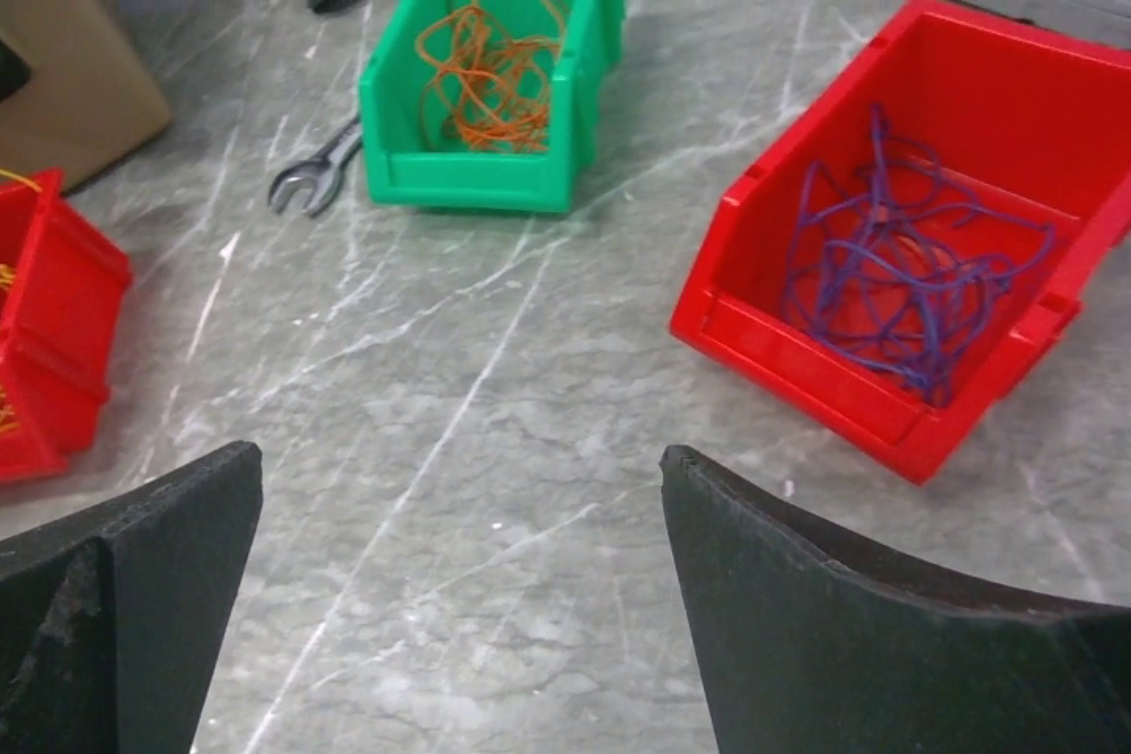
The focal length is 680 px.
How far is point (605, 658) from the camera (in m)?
0.280
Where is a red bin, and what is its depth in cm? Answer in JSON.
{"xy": [1013, 95], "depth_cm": 29.4}
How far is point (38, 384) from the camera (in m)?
0.365
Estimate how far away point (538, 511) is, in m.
0.316
